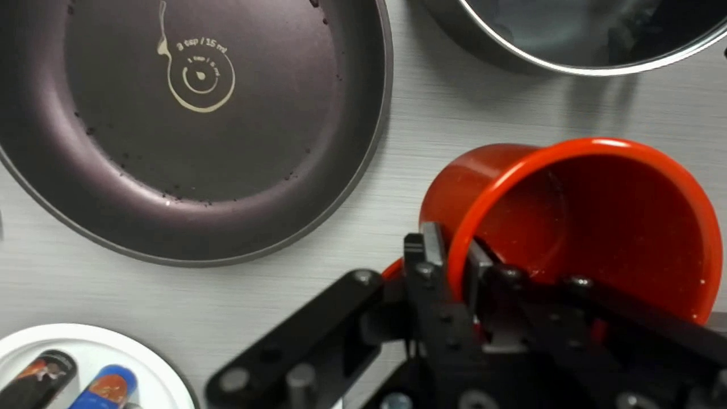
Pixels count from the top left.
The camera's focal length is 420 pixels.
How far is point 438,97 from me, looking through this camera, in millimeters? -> Approx. 374 mm
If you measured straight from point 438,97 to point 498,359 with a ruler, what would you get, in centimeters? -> Approx. 31.3 cm
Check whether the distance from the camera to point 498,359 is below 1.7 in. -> Nope
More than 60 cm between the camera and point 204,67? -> Nope
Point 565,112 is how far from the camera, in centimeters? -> Approx. 38.0 cm
